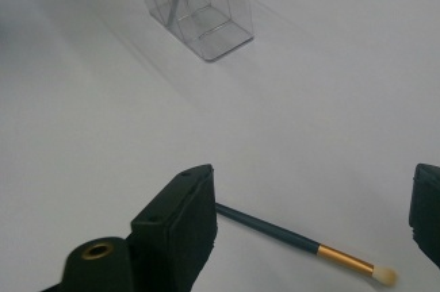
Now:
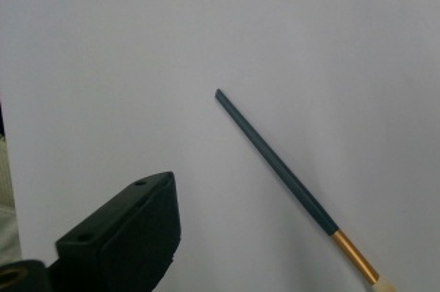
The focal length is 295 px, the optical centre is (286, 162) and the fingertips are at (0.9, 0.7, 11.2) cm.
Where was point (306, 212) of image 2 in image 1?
[288, 246]
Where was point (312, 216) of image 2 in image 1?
[297, 247]
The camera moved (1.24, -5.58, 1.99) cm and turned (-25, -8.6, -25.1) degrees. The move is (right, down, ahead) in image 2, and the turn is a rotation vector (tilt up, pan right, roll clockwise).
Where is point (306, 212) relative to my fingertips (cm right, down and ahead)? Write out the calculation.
Same point in image 1: (288, 246)
Lens distortion: small
Corrected for the turn = (288, 246) rotated by (25, 8.6, 25.1) degrees = (324, 121)
Disparity in y = 121 - 212 = -91 px
Pixels from centre = 121 - 162 = -41 px
Depth = (focal length × move down - pixels from centre × move ahead) / disparity = (295 × (-5.58) - (-41) × 1.99) / (-91) = (-1646.1 - (-81.59)) / (-91) = -1564.51 / (-91) = 17.2 cm
Right of the camera = (x - centre x) × depth / focal length = (306 - 286) × 17.2 / 295 = 1.2 cm
Down from the camera = (y - centre y) × depth / focal length = (212 - 162) × 17.2 / 295 = 2.9 cm
From the fingertips = (right, down, depth) - fingertips = (1.2, 2.9, 17.2) - (0.9, 0.7, 11.2) = (0.3, 2.2, 6.0) cm
Is that point where the fingertips would close? no
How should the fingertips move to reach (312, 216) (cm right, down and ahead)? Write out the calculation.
Same point in image 1: (297, 247)
Lens distortion: small
Corrected for the turn = (297, 247) rotated by (25, 8.6, 25.1) degrees = (331, 126)
Disparity in y = 126 - 216 = -90 px
Pixels from centre = 126 - 162 = -36 px
Depth = (focal length × move down - pixels from centre × move ahead) / disparity = (295 × (-5.58) - (-36) × 1.99) / (-90) = (-1646.1 - (-71.64)) / (-90) = -1574.46 / (-90) = 17.5 cm
Right of the camera = (x - centre x) × depth / focal length = (312 - 286) × 17.5 / 295 = 1.5 cm
Down from the camera = (y - centre y) × depth / focal length = (216 - 162) × 17.5 / 295 = 3.2 cm
From the fingertips = (right, down, depth) - fingertips = (1.5, 3.2, 17.5) - (0.9, 0.7, 11.2) = (0.6, 2.5, 6.3) cm
Is that point where the fingertips would close? no
